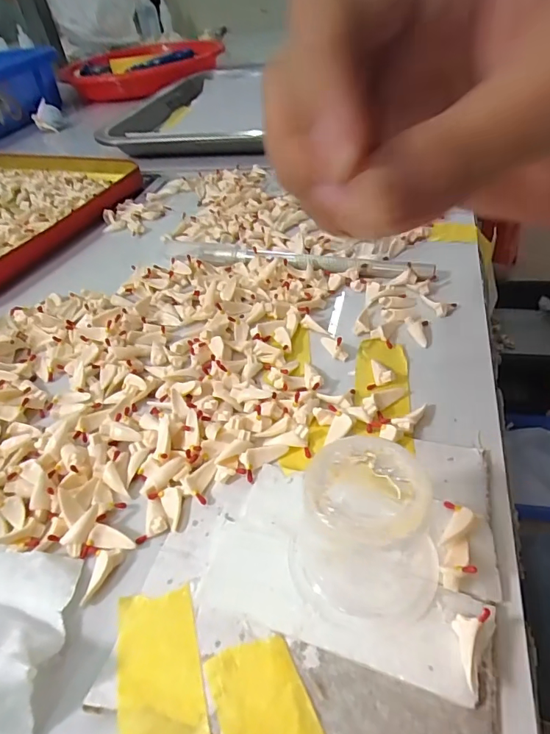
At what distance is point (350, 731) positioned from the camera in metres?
0.101

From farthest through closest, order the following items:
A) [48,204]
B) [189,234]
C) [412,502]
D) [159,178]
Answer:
[159,178] → [48,204] → [189,234] → [412,502]

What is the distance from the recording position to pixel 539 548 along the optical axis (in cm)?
30.9

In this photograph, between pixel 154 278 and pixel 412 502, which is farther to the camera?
pixel 154 278

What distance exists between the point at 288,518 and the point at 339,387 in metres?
0.061

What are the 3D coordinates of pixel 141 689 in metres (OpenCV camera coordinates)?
(-0.031, 0.076, 0.110)

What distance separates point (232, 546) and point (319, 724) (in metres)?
0.046

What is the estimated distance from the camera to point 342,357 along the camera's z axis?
0.191m

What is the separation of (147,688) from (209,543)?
0.122ft

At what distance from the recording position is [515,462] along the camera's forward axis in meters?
0.958

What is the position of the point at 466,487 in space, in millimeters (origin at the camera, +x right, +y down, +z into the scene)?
(58, 36, 141)

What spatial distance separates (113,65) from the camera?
63.5 centimetres

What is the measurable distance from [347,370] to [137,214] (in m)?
0.208

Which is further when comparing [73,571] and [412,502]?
[73,571]

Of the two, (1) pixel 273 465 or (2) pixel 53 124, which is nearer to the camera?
(1) pixel 273 465

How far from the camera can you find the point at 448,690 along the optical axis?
103 mm

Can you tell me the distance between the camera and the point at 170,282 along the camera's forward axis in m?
0.244

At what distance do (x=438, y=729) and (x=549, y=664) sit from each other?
188mm

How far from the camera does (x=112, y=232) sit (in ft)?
1.011

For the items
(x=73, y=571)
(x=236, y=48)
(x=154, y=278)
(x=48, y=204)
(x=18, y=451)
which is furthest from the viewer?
(x=236, y=48)

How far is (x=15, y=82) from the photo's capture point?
53.1cm

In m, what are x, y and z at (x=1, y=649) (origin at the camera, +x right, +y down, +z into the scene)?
(-0.066, 0.068, 0.112)

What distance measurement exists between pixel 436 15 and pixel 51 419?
17.6cm
